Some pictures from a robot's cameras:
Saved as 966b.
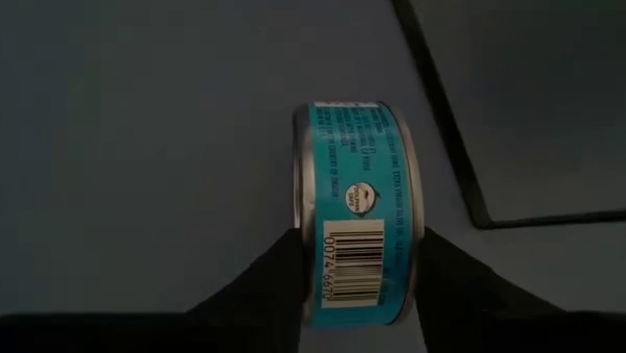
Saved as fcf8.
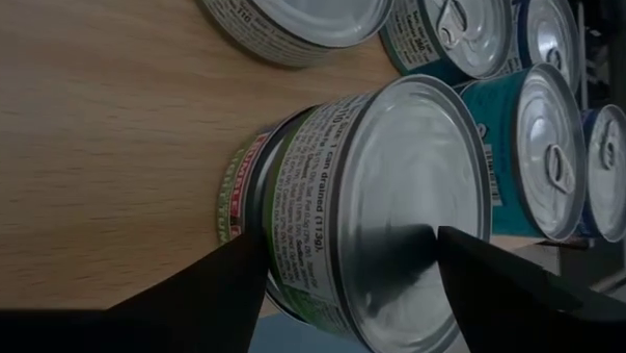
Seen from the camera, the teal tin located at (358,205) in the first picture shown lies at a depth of 9.1 centimeters.
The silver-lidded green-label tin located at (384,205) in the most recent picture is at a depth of 9.3 centimeters.
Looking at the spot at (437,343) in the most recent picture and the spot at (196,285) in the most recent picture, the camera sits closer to the spot at (196,285) in the most recent picture.
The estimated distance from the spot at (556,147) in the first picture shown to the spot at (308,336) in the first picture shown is 17.8 centimeters.
